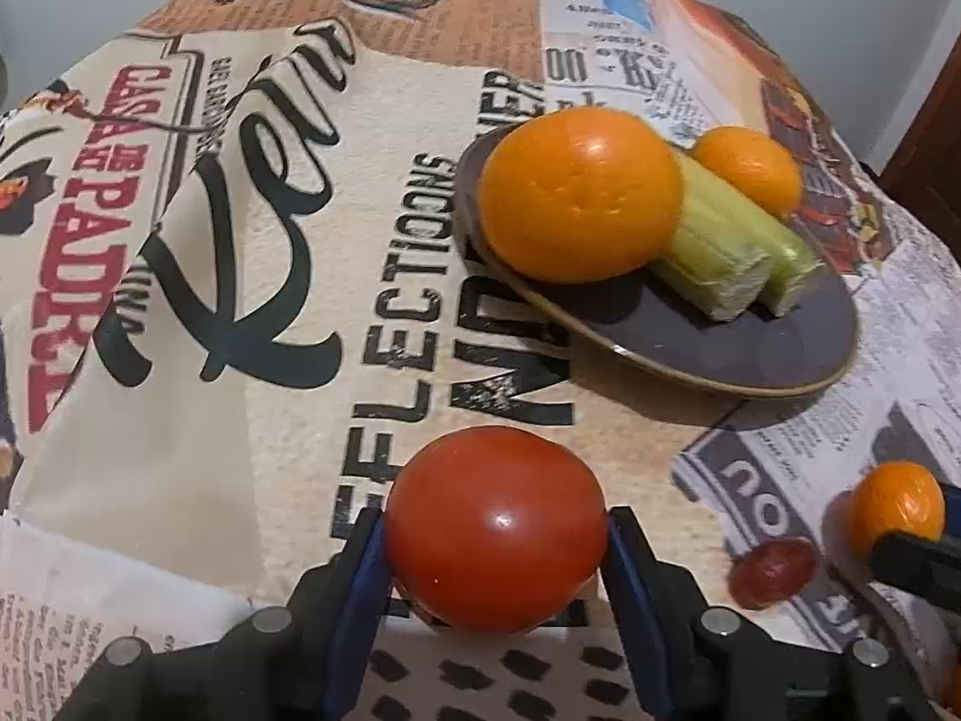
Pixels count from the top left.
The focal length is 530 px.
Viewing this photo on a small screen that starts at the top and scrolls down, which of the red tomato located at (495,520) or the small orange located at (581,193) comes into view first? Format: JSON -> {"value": "the small orange"}
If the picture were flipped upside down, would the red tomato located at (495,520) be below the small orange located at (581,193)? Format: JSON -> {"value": "no"}
